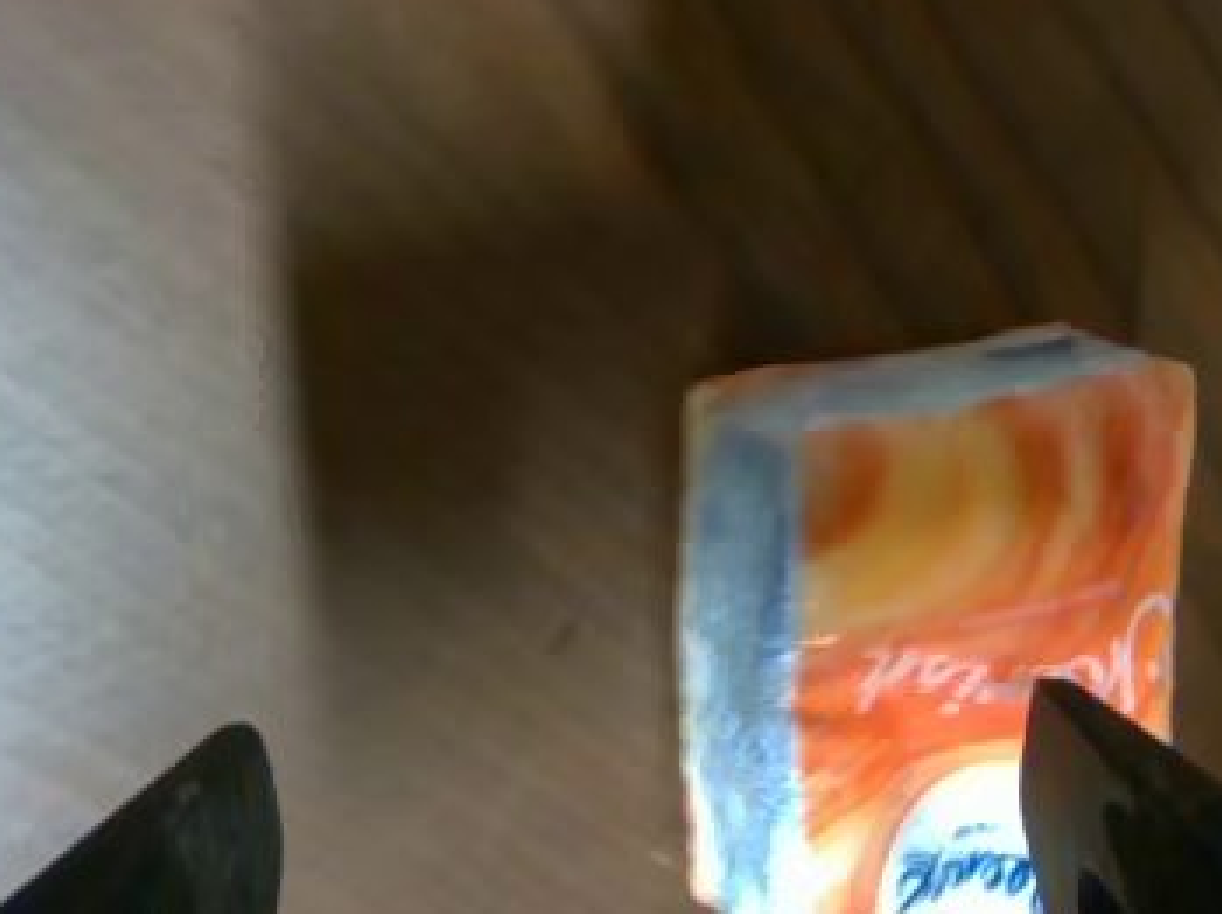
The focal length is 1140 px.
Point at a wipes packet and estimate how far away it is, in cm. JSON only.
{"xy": [940, 488], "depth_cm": 11.2}
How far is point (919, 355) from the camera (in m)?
0.15
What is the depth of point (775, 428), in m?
0.11
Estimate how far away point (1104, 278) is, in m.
0.15
